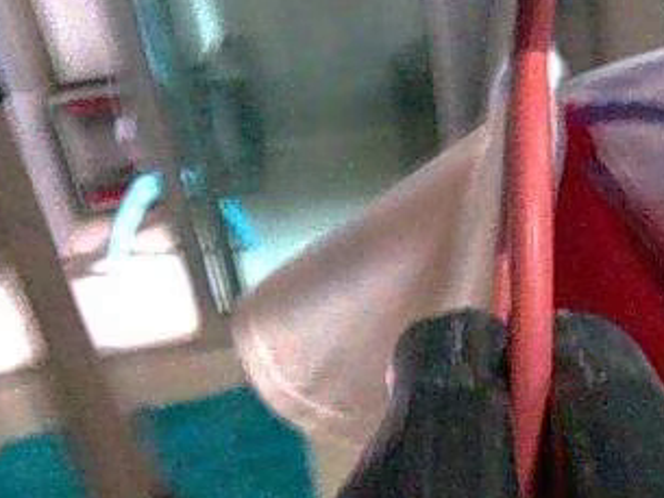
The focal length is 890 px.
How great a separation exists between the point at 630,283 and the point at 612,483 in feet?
0.769

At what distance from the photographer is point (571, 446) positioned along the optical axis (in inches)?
2.69

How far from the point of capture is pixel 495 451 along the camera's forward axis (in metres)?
0.068

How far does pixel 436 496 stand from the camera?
0.211 feet

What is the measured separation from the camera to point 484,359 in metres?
0.079

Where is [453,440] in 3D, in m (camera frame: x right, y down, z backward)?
(0.010, 0.015, -0.069)

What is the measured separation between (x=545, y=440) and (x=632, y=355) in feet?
0.040

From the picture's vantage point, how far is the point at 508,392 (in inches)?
3.02

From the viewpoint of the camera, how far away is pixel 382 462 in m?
0.069

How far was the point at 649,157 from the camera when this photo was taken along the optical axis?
28.9 centimetres

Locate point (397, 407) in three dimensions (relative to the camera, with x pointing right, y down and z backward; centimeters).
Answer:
(0.6, 1.4, -7.5)

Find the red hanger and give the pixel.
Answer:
(536, 153)

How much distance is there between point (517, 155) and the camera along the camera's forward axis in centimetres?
8.4
